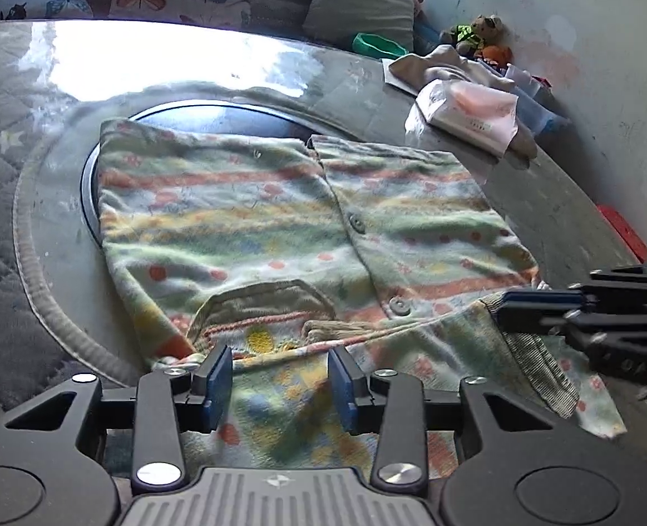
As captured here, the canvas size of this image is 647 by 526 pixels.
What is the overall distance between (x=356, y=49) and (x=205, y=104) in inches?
60.81

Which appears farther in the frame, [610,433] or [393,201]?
[393,201]

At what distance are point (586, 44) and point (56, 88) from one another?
2000mm

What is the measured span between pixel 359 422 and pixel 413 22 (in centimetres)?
228.0

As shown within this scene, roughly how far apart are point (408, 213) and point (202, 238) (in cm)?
16.7

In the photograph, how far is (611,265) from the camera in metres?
0.456

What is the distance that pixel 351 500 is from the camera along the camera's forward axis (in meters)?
0.054

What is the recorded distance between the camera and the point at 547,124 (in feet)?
4.771

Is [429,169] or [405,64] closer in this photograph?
[429,169]

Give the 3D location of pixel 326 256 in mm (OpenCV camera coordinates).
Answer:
(2, -4, 252)

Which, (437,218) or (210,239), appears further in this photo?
(437,218)

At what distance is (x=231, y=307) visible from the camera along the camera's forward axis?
19.4 cm

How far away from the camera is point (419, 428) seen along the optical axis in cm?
7.7

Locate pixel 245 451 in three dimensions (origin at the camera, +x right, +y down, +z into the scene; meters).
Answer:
(-0.027, 0.068, 0.137)

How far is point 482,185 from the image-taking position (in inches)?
16.92

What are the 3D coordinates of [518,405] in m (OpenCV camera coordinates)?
(0.044, 0.031, 0.080)

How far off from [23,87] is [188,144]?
0.169 metres

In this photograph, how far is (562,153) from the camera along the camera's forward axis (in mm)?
1623

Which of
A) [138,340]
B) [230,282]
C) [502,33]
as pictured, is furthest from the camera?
[502,33]

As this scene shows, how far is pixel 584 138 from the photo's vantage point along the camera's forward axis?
151.5cm

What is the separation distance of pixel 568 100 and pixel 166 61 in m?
1.826

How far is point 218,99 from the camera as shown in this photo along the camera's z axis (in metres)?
0.347

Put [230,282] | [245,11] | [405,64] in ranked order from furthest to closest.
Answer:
[245,11] → [405,64] → [230,282]
